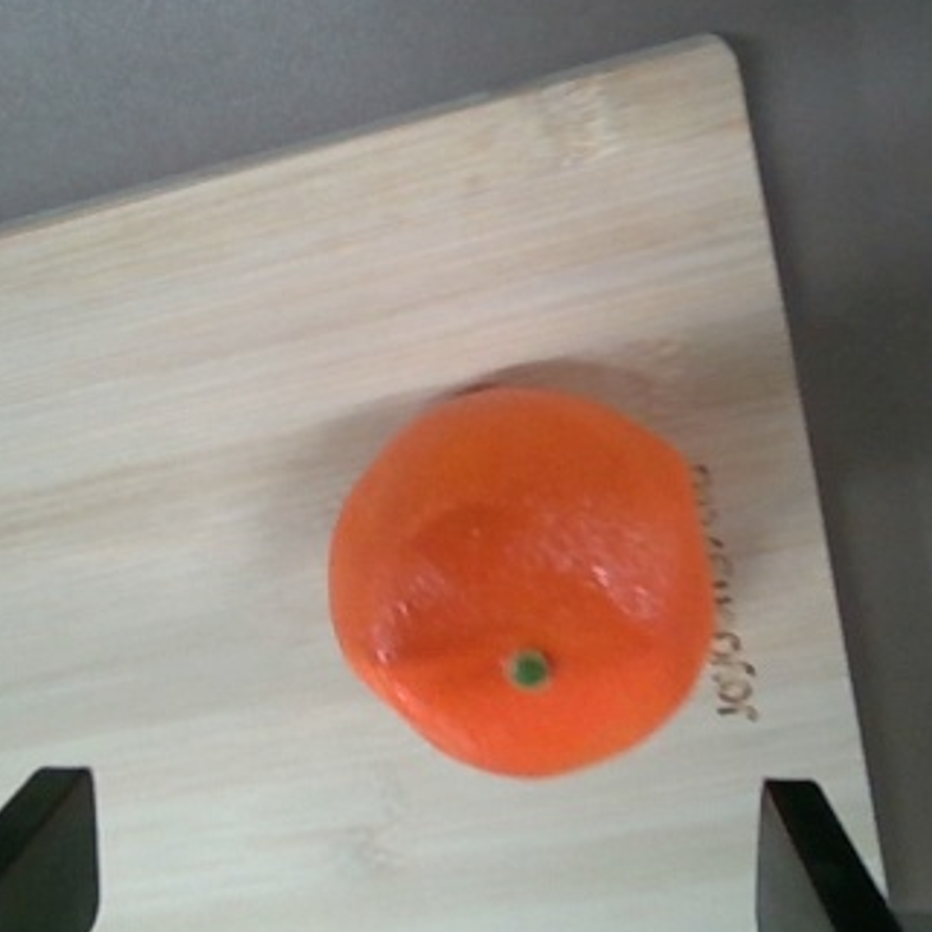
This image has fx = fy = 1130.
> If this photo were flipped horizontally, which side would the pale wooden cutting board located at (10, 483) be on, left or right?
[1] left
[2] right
2
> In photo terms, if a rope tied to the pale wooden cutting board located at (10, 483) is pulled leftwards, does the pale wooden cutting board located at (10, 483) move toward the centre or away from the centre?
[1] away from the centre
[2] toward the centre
1
